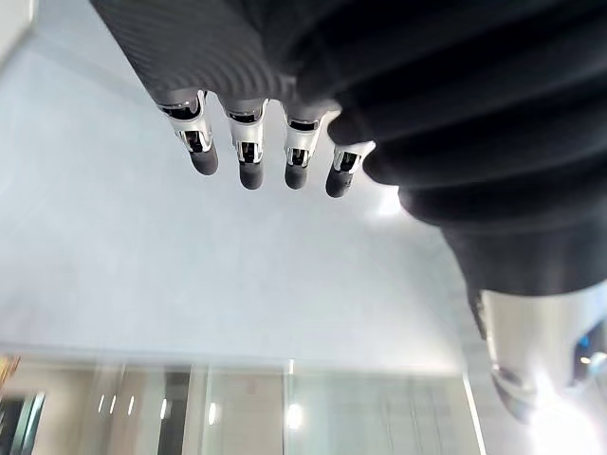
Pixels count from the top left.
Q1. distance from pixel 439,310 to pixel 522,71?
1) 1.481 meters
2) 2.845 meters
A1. 1

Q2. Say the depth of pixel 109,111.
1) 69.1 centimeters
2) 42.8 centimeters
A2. 1

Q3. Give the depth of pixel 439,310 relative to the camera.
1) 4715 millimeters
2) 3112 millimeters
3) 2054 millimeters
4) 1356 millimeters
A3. 4

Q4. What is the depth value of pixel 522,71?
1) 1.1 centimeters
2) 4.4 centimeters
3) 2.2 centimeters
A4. 2

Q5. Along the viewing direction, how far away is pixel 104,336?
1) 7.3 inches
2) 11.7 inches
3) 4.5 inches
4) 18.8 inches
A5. 4

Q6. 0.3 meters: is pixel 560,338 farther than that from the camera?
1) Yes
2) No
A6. 2

